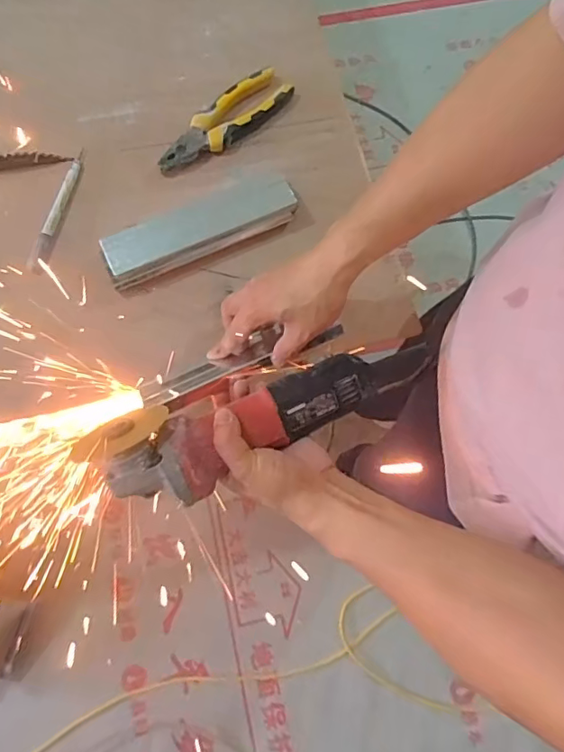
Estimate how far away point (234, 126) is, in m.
0.612
